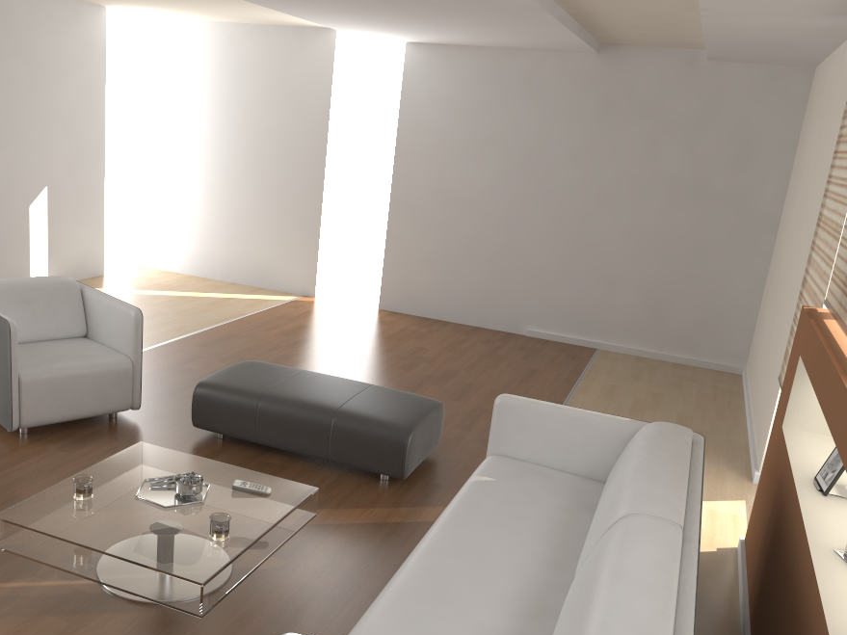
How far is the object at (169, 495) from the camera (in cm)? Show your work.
Edge pixels: (138, 488), (206, 498)
True span: about 27.4 cm
Span in pixels = sqrt((206 - 138)^2 + (498 - 488)^2) = 69 px
Focal length: about 850 px
Depth = focal length * true span / span in pixels = 850 * 27.4 / 69 = 337.5 cm
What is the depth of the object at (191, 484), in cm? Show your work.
Edge pixels: (176, 483), (203, 483)
True span: about 11.0 cm
Span in pixels = 203 - 176 = 27 px
Depth = focal length * true span / span in pixels = 850 * 11.0 / 27 = 346.3 cm
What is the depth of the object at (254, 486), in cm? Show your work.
Edge pixels: (232, 483), (271, 492)
True span: about 16.3 cm
Span in pixels = sqrt((271 - 232)^2 + (492 - 483)^2) = 40 px
Depth = focal length * true span / span in pixels = 850 * 16.3 / 40 = 346.4 cm
